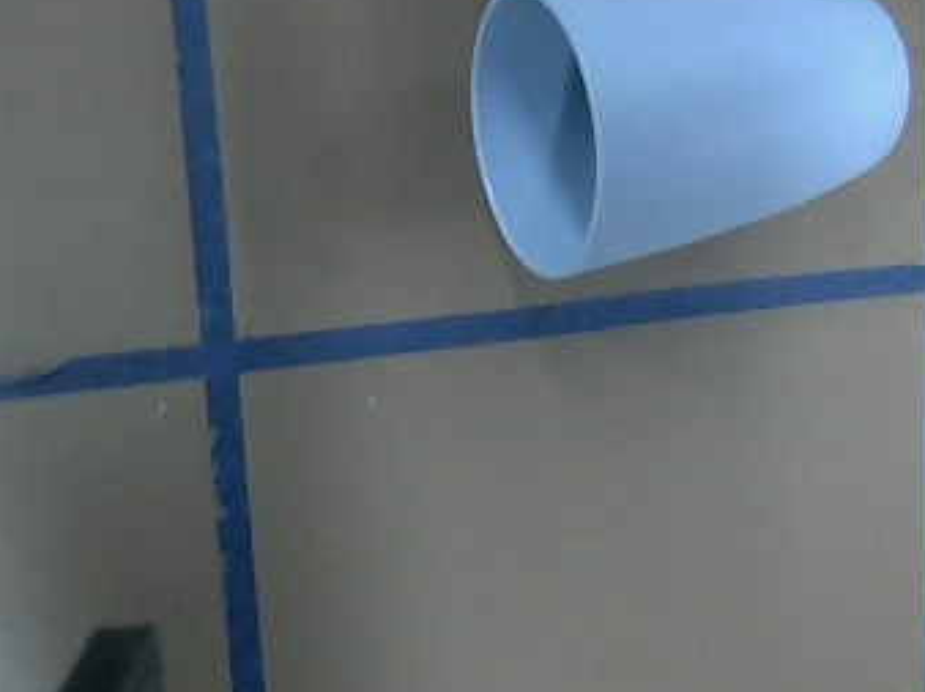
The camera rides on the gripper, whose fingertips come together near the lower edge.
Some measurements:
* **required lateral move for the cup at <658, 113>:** Right
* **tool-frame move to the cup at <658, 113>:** 35 mm to the right / 63 mm up / 174 mm forward
